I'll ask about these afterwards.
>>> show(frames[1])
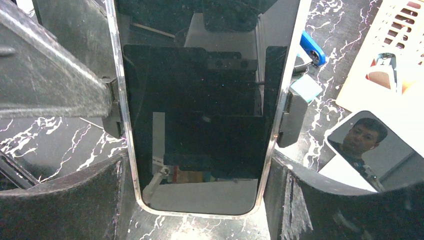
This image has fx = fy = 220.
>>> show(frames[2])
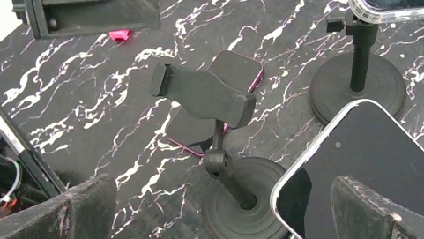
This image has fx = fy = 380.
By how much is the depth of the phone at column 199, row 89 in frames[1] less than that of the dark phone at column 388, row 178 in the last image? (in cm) 8.2 centimetres
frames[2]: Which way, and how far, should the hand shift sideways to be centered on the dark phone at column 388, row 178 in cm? Right: 7.7 centimetres
